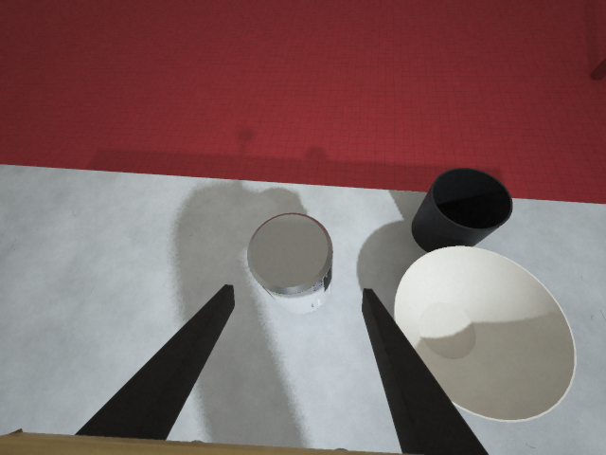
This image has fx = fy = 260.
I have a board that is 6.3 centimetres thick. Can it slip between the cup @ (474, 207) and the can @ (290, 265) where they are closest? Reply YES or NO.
YES
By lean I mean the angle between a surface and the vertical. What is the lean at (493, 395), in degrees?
Approx. 30 deg
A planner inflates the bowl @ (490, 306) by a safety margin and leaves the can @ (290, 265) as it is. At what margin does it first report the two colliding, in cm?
Approx. 6.0 centimetres
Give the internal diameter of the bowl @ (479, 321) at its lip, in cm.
Approx. 13.3 centimetres
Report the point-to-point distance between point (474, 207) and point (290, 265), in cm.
Approx. 24.2 centimetres
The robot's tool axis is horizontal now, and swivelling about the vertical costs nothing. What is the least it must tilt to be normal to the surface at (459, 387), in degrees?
Approx. 33 deg
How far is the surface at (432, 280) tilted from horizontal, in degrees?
Approx. 55 deg
